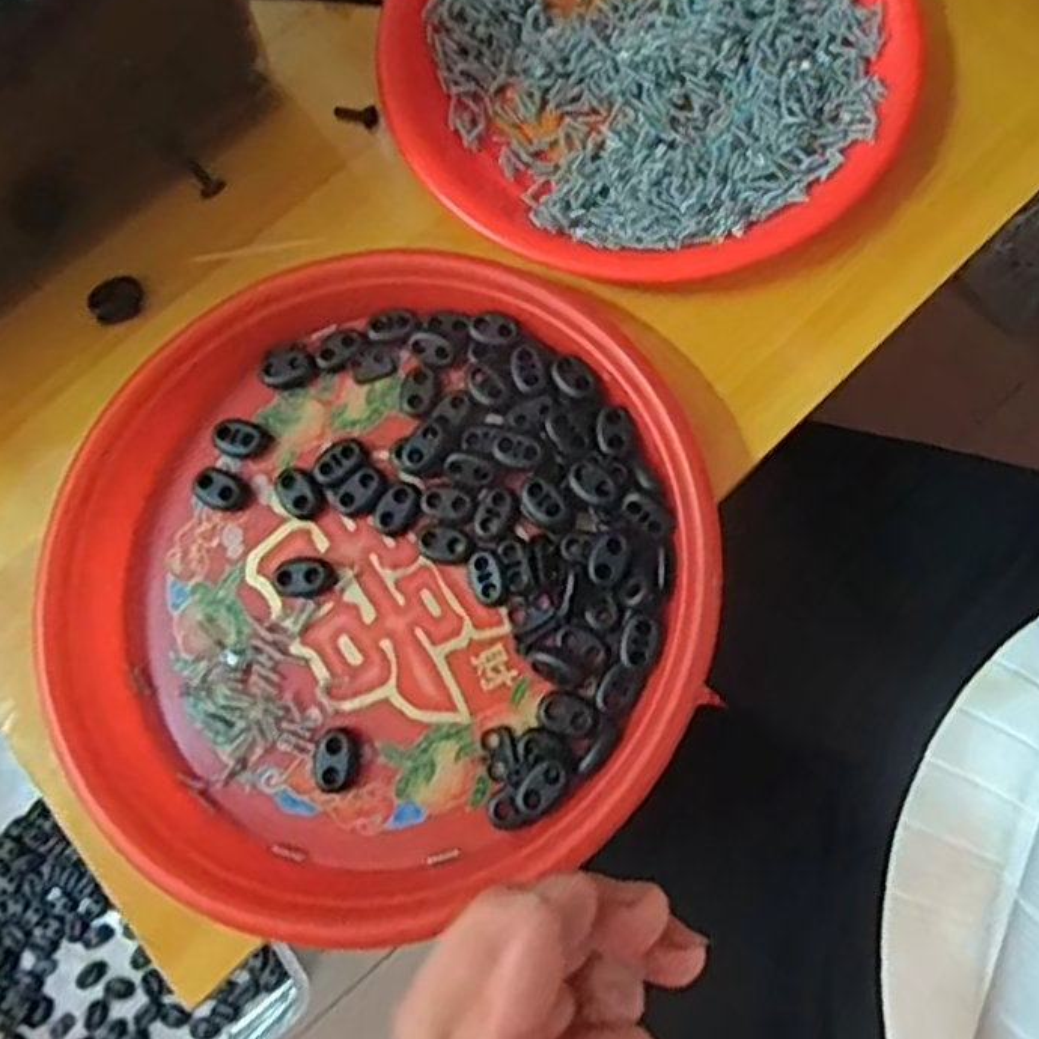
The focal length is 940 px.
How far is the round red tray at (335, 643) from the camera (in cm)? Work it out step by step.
Edge pixels: (376, 252), (376, 948)
Actual size ≈ 25.7 cm
Apparent size = 948 − 252 = 696 px
Distance from the camera = focal length × actual size / apparent size = 940 × 25.7 / 696 = 34.7 cm
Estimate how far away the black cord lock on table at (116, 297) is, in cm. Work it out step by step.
Edge pixels: (86, 301), (147, 301)
Actual size ≈ 2.6 cm
Apparent size = 147 − 86 = 61 px
Distance from the camera = focal length × actual size / apparent size = 940 × 2.6 / 61 = 40.1 cm
